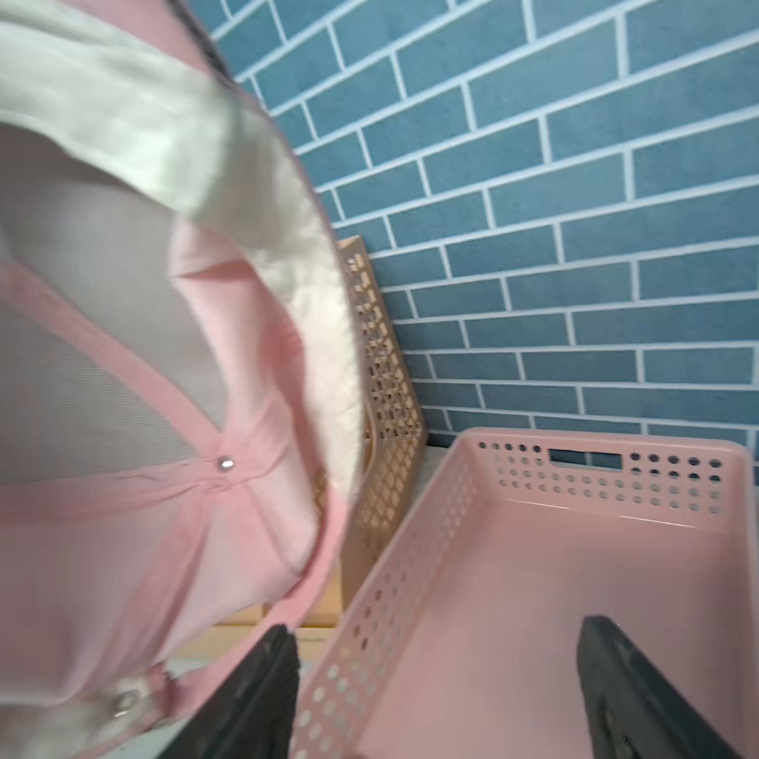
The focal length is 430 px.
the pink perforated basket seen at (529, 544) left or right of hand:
right
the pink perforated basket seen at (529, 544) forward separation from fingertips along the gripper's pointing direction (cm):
25.2
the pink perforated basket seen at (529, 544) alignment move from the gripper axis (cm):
right by 9.8, then down by 22.4
